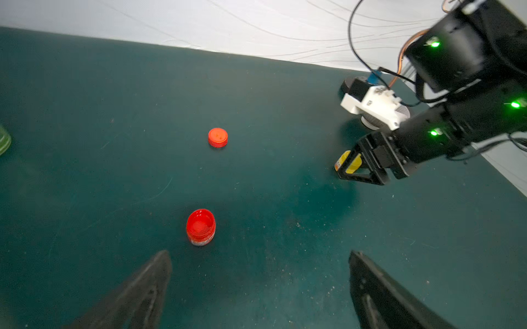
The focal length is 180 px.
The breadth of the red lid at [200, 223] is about 3 cm.
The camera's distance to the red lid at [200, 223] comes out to 21 cm.
